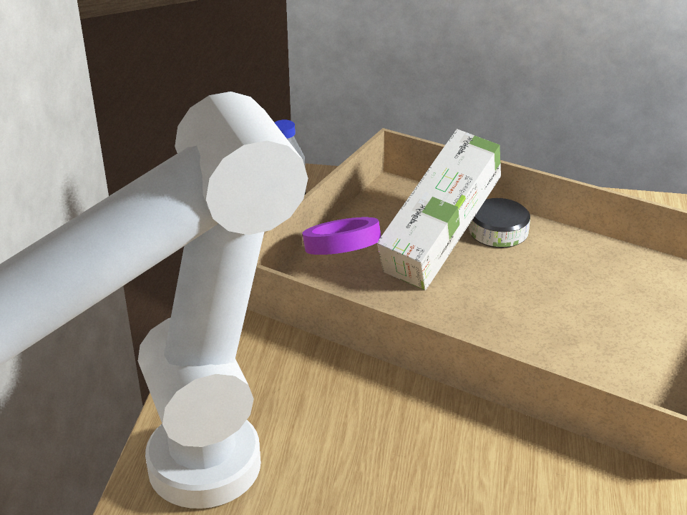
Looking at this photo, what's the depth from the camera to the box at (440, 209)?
1.35 m.
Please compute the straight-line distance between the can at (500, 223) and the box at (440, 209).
0.12 m.
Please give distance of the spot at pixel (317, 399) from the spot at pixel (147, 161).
2.05 m.
